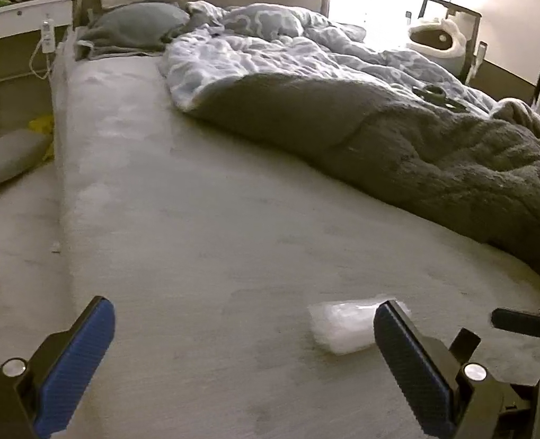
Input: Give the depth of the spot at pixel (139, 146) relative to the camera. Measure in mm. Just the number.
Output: 397
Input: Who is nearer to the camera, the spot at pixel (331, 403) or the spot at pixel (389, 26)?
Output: spot at pixel (331, 403)
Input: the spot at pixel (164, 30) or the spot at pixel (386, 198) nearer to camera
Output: spot at pixel (386, 198)
